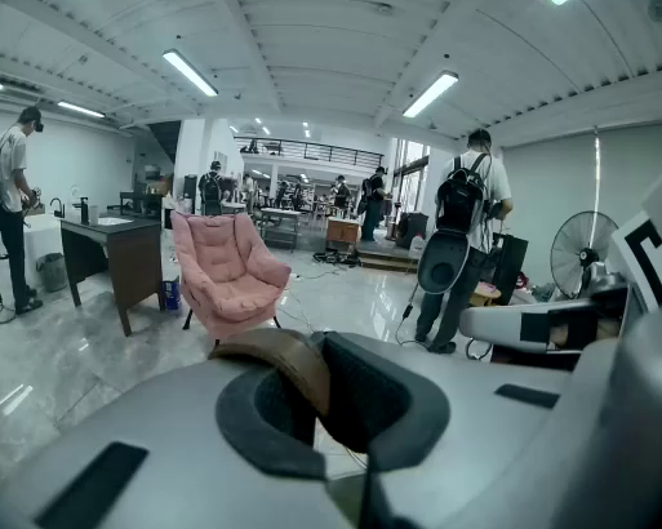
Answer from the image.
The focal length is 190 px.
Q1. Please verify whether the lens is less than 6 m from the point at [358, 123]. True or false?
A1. True

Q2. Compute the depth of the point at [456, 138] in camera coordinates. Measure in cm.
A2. 314.0 cm

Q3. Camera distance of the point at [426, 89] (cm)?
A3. 151.1 cm

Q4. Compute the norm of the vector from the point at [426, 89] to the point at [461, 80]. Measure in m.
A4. 0.601 m

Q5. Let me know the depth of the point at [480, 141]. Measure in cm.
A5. 106.5 cm

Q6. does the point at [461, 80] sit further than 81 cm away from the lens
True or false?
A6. True

